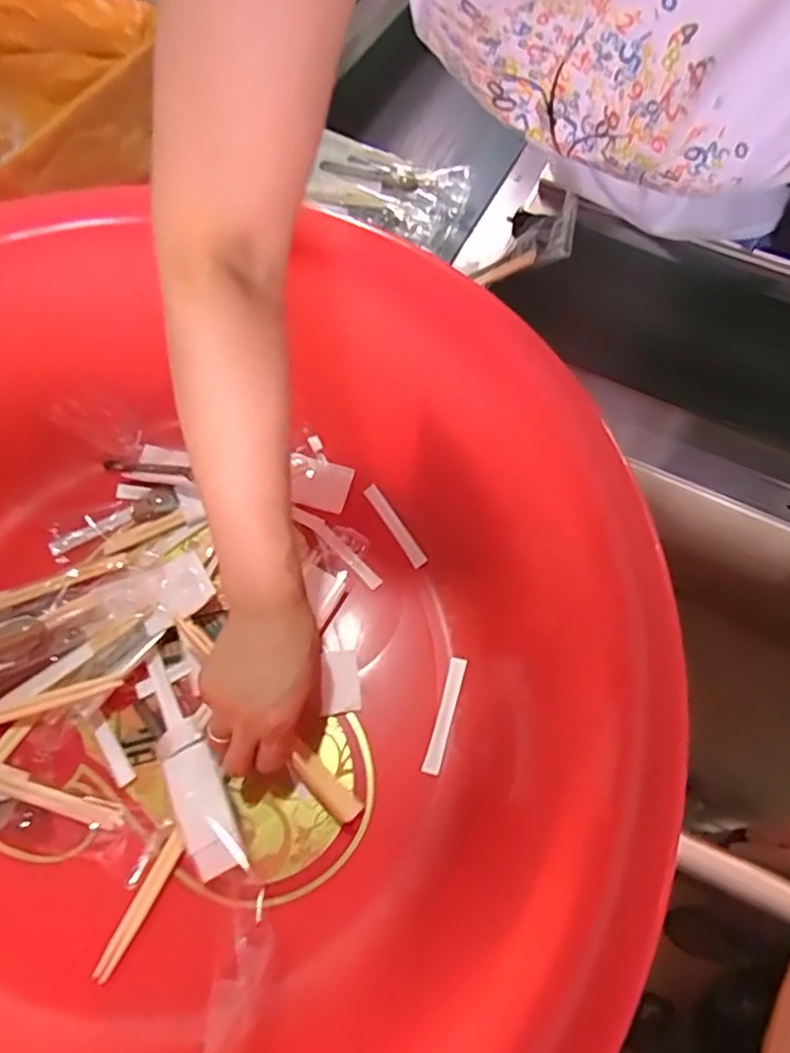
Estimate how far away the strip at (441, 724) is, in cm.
48.3
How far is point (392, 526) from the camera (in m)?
0.55
